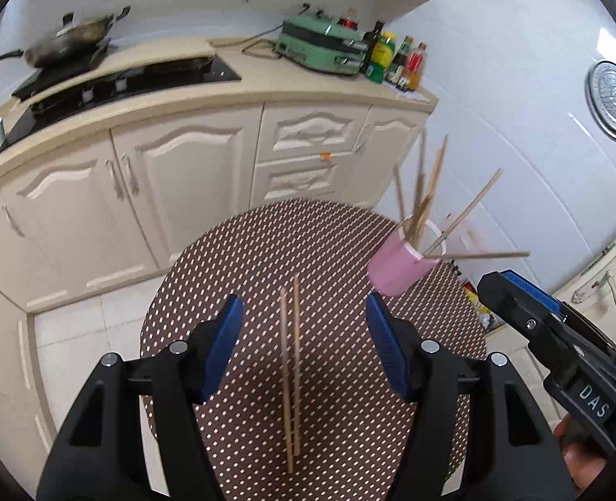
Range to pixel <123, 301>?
33.6 inches, roughly.
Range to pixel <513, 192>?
29.0 inches, roughly.
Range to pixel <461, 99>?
30.5 inches, roughly.
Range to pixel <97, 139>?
14.9 inches, roughly.
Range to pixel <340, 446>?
9.5 inches, roughly.
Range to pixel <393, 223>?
19.1 inches, roughly.
